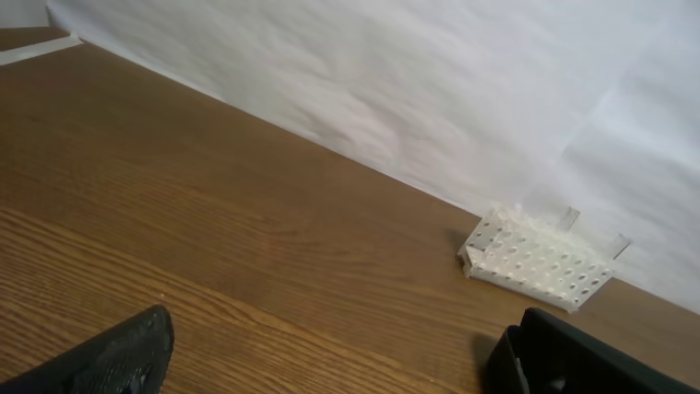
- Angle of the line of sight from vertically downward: 62 deg
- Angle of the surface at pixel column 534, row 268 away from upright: 1 deg
